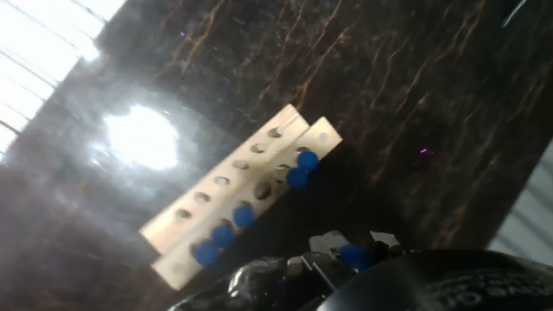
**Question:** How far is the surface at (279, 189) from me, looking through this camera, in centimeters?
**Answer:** 42 centimeters.

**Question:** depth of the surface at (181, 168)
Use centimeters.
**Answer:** 48 centimeters.

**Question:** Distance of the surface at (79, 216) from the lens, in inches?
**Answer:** 18 inches.

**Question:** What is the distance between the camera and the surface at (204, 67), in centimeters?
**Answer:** 48 centimeters.

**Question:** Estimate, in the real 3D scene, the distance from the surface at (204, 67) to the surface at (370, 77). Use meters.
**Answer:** 0.22 meters.

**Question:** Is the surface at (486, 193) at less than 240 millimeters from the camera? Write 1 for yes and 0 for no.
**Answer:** 0

